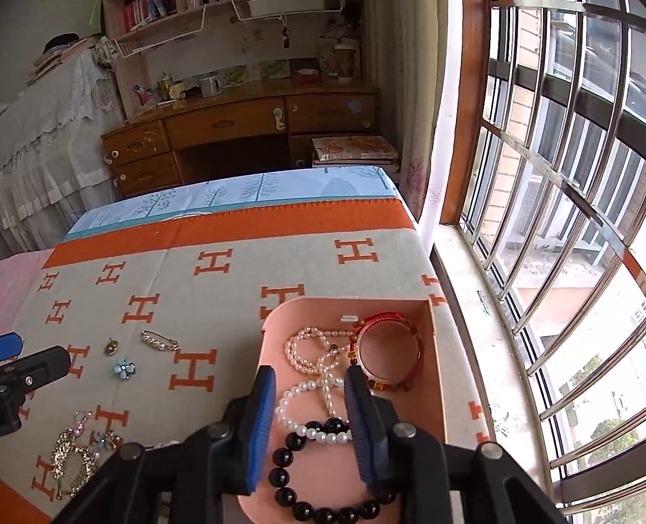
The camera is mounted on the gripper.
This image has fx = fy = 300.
Can you tell if the spot at pixel <210, 54> is more than 800 mm away from the camera? (yes/no)

Yes

Give the pixel coordinates of a pink tray.

<430, 351>

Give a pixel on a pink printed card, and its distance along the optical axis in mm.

No pink printed card visible

Please identify which of the spot at pixel <226, 477> and the spot at pixel <296, 62> is nearest the camera.

spot at pixel <226, 477>

